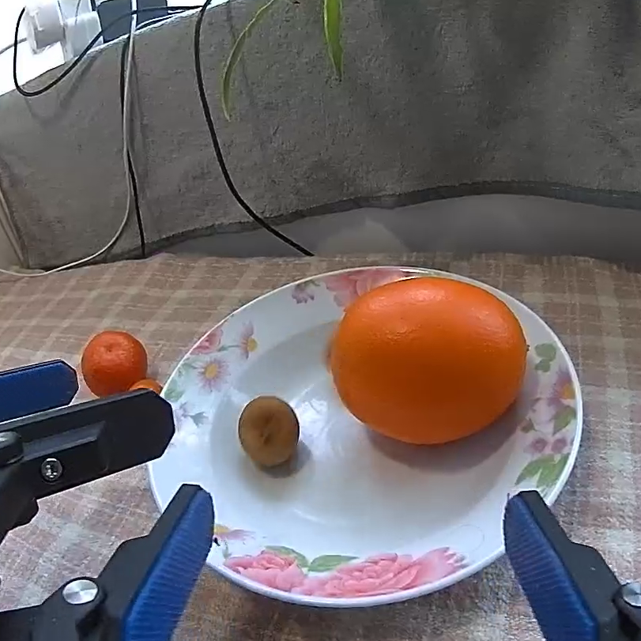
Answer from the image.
### If the big orange at <428, 356> were packed so it is in the same image column as the brown fruit at <265, 424>, would that mean pushing it left?
yes

### After rotating this photo by 360 degrees, is the big orange at <428, 356> to the left or right of the brown fruit at <265, 424>?
right

